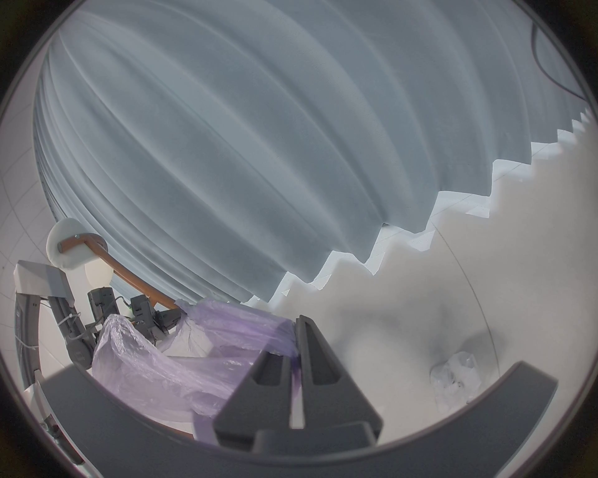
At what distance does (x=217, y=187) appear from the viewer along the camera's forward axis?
34.6 centimetres

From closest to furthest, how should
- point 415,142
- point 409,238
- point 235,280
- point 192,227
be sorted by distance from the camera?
point 415,142
point 409,238
point 192,227
point 235,280

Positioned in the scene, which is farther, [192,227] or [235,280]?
[235,280]

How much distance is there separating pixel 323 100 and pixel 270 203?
0.265 m

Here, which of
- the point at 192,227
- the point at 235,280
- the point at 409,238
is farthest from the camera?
the point at 235,280

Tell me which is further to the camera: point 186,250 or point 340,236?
point 186,250

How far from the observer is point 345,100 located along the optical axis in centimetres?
19.3

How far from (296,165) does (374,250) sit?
321 mm

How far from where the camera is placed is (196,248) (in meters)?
0.463

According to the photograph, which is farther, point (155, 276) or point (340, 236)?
point (155, 276)

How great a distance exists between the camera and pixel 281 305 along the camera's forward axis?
1.846 ft

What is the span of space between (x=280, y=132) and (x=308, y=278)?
1.374 feet

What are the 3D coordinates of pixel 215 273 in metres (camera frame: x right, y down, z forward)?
(-0.345, 0.139, 0.623)

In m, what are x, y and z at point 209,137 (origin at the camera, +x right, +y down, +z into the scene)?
(-0.212, -0.246, 0.313)

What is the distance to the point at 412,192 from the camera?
26.5 centimetres

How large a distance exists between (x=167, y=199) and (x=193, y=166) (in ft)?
0.615

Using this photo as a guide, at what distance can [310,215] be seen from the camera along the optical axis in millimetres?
375

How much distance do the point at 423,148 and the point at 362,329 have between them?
16.30 inches

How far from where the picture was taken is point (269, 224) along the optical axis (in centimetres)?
41.6

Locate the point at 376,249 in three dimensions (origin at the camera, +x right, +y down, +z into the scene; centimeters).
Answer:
(22.4, 2.6, 43.2)

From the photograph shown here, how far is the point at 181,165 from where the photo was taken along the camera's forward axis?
0.298 metres

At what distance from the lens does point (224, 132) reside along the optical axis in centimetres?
28.3

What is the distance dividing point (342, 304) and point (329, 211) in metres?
0.247
